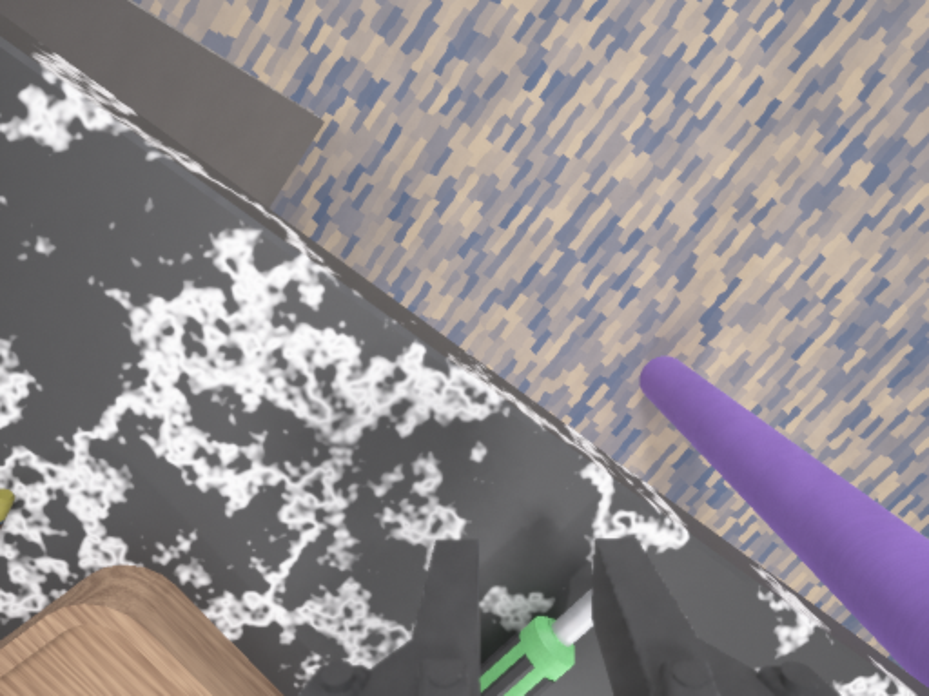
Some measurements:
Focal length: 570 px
tool tip to the screwdriver (centimetres) = 7.7
three-part end effector move to the spot at pixel (305, 278) (centimetres) = left by 6.3, up by 5.6, forward by 6.4
the spot at pixel (147, 301) left-right relation to gripper = left
axial distance tip to the spot at pixel (147, 301) (centimetres) = 6.3
the spot at pixel (752, 647) along-axis distance ahead of gripper (centimetres) = 6.4
